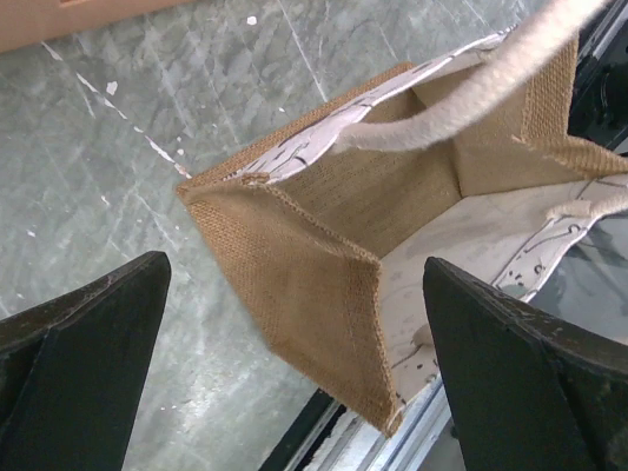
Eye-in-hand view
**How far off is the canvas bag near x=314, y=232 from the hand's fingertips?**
58 mm

